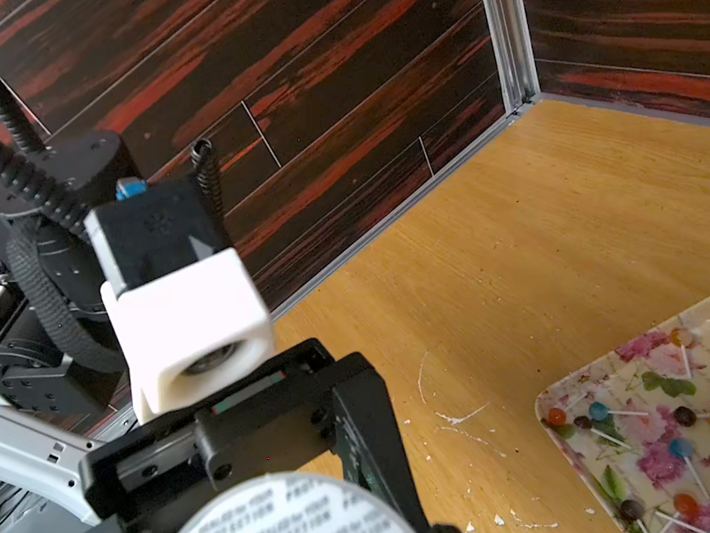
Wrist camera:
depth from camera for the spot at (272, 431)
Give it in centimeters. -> 15.0 cm
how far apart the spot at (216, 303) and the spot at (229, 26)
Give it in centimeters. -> 59.6 cm
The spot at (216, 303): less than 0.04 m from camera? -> no
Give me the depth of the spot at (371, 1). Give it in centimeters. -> 69.0 cm
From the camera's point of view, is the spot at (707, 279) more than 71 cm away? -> no
